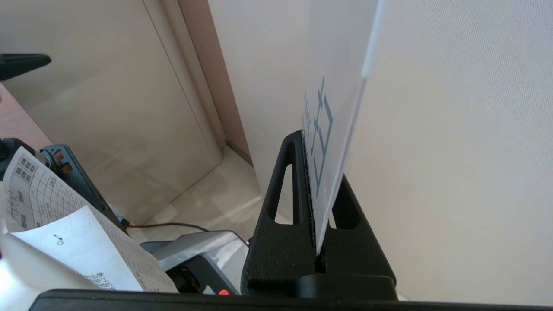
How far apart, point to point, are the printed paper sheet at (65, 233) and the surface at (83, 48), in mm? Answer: 625mm
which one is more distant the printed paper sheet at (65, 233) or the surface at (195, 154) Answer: The surface at (195, 154)
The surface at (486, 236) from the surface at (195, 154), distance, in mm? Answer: 931mm
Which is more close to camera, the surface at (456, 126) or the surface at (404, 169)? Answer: The surface at (456, 126)
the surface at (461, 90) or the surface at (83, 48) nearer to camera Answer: The surface at (461, 90)
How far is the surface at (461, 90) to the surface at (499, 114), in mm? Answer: 45mm
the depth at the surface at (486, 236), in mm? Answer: 431mm
